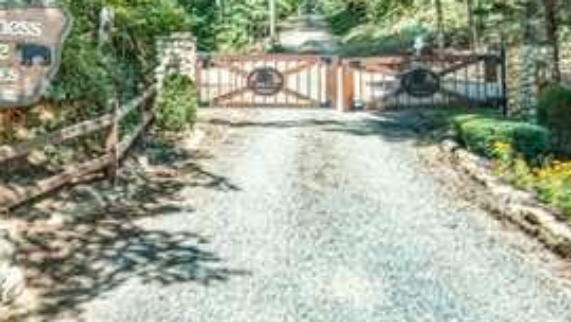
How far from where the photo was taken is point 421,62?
13.5 m

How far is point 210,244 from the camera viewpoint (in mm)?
5407

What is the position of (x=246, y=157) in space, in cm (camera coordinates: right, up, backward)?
(-64, 8, -891)

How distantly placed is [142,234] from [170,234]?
265mm

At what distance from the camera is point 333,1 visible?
37964mm

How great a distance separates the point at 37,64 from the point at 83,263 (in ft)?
5.56

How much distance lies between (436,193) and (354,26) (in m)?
33.6

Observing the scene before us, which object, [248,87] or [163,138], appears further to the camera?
[248,87]

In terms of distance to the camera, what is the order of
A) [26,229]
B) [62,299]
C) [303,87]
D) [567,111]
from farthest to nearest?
[303,87] → [567,111] → [26,229] → [62,299]

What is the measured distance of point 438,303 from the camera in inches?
176

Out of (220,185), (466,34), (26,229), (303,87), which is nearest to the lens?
(26,229)

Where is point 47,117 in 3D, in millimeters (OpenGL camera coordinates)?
(-3098, 579, -7195)

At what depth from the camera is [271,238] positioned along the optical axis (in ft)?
18.5

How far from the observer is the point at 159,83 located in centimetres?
1048

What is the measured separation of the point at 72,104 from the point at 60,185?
6.38 ft

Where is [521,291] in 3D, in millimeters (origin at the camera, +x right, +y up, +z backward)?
(1856, -1004, -4769)

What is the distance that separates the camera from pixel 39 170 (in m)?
6.43

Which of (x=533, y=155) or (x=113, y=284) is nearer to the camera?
(x=113, y=284)

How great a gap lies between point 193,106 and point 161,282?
6.11m

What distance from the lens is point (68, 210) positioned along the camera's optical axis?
571cm

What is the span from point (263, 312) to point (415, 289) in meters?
1.29

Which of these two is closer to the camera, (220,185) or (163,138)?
(220,185)

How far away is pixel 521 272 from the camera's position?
202 inches
